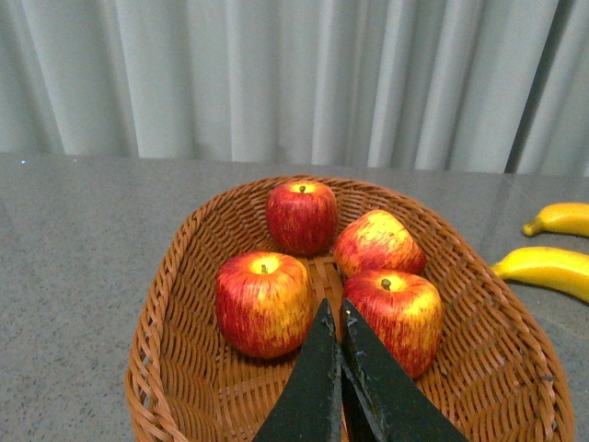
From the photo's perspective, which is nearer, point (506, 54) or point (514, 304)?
point (514, 304)

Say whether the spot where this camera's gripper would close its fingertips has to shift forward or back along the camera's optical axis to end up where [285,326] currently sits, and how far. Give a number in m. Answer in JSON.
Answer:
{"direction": "forward", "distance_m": 0.131}

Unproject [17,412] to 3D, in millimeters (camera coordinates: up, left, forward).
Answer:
(-120, 179, 235)

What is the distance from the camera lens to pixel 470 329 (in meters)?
0.252

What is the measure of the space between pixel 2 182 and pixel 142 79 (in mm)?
262

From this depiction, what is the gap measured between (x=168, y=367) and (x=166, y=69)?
1.724ft

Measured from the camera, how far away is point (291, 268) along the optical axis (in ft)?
0.804

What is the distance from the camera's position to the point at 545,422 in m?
0.170

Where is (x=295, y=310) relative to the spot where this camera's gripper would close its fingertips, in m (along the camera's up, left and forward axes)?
(-0.035, 0.009, 0.132)

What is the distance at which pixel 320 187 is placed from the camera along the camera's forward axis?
0.356 m

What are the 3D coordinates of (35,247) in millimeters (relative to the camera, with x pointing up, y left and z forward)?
(-23, 286, 401)

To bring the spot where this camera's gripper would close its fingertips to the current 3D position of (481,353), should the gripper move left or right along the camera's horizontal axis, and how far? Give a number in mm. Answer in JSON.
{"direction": "right", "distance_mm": 111}

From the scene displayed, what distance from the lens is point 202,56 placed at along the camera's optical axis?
602 mm

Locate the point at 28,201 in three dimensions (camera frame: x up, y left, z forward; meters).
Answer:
(0.035, 0.365, 0.499)

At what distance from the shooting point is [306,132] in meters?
0.652

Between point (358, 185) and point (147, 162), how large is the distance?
407 millimetres

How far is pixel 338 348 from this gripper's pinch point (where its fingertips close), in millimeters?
22

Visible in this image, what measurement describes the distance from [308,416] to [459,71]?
0.639m

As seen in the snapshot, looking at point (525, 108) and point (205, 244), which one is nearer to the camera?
point (205, 244)

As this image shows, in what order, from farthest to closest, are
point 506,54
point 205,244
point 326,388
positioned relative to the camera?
point 506,54, point 205,244, point 326,388

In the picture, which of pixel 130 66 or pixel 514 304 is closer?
pixel 514 304

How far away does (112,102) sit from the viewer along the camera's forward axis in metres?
0.649

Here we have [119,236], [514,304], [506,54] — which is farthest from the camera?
[506,54]

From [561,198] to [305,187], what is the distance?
44.8 cm

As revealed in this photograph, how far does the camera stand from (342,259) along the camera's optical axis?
298mm

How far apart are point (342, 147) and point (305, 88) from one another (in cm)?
12.1

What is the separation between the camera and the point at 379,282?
0.252m
